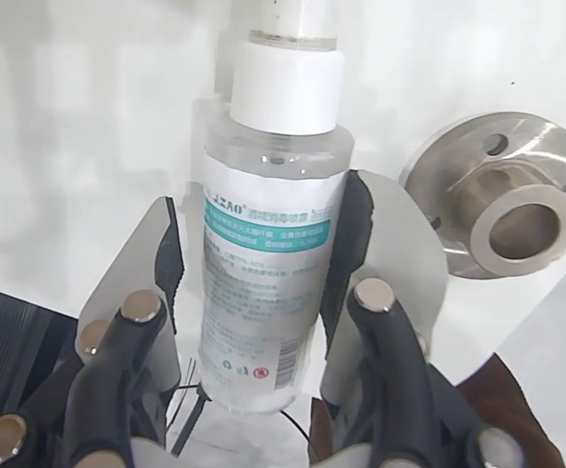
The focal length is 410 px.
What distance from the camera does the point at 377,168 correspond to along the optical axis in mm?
132

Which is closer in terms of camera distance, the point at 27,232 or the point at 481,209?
the point at 481,209

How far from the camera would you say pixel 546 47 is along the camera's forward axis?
0.359 ft

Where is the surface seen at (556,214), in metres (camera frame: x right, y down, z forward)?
(0.074, -0.005, 0.112)

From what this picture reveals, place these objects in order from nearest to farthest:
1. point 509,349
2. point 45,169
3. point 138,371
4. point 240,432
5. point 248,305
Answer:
point 138,371 → point 248,305 → point 45,169 → point 509,349 → point 240,432

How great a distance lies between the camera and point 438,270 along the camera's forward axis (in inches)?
3.68

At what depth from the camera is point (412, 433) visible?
6.6 cm

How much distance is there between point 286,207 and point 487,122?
6.6 centimetres

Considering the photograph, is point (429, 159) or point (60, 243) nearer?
point (429, 159)

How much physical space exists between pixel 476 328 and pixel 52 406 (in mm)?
150

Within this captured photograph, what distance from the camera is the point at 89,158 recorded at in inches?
5.31

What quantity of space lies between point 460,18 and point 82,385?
0.408 feet

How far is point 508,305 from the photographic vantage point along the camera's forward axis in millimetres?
159

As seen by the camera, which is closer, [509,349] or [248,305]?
[248,305]

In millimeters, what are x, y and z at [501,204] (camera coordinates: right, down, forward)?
(59, -8, 111)

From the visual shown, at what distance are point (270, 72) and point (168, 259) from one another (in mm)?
51

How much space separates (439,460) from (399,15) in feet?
0.34

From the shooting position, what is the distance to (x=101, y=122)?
0.13 m

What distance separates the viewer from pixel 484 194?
11.4 centimetres

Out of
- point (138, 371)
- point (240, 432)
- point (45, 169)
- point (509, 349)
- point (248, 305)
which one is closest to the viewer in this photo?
point (138, 371)

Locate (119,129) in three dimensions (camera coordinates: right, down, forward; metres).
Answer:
(-0.055, -0.034, 0.129)

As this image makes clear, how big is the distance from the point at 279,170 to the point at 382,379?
48 mm

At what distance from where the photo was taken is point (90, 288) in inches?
6.48
